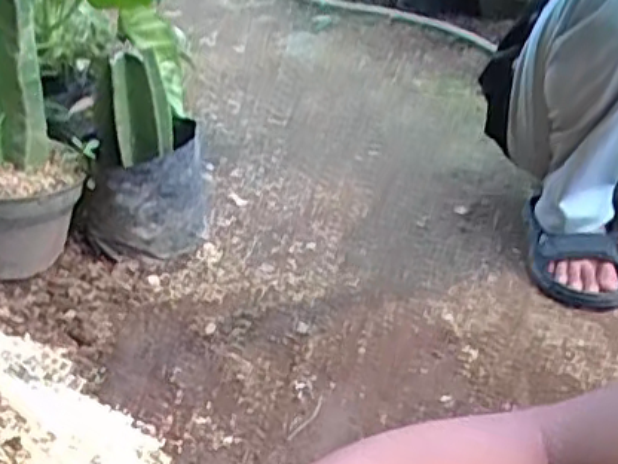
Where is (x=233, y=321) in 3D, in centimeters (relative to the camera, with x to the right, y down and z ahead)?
(-9.1, 11.0, 102.1)

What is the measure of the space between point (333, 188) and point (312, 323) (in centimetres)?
42.6

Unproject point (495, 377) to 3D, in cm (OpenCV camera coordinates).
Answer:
(21.1, 16.4, 93.7)

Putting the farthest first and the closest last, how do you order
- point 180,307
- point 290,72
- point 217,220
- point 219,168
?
1. point 290,72
2. point 219,168
3. point 217,220
4. point 180,307

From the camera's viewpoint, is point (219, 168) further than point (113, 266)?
Yes

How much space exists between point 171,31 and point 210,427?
66.5 cm

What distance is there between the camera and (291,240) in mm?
1236

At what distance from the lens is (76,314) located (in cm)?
101.8

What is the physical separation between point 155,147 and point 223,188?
0.293 m

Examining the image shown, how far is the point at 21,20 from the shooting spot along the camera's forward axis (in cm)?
98.4

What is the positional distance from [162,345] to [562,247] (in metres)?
0.569

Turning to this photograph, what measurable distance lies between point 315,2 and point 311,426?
183.4 centimetres

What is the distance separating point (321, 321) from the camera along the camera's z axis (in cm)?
103.0

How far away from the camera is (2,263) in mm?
1056

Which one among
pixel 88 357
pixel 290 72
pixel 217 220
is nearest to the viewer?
pixel 88 357

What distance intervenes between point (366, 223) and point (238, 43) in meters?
1.031

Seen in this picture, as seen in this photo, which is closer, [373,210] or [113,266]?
[113,266]

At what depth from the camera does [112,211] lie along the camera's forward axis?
107.8cm

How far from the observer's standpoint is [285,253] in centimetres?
120.5

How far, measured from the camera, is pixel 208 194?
4.465ft

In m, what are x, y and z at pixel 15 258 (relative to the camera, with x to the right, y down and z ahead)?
(-0.365, 0.032, 1.052)

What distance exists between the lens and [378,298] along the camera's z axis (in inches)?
43.02

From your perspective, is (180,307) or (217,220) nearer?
(180,307)
